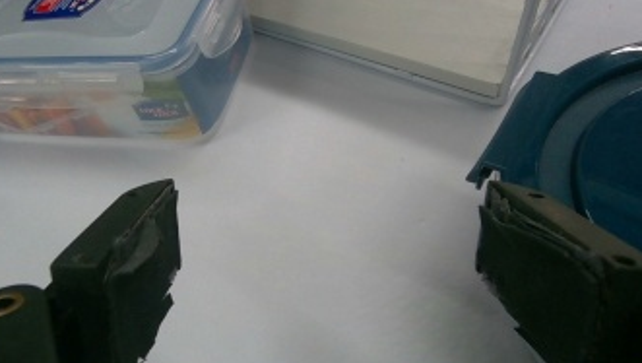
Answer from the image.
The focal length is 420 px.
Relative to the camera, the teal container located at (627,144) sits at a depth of 142mm.
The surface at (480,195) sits 212mm from the camera.
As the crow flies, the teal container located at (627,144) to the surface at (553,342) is 97mm.
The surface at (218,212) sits 224mm from the camera.
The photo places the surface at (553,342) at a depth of 76mm.
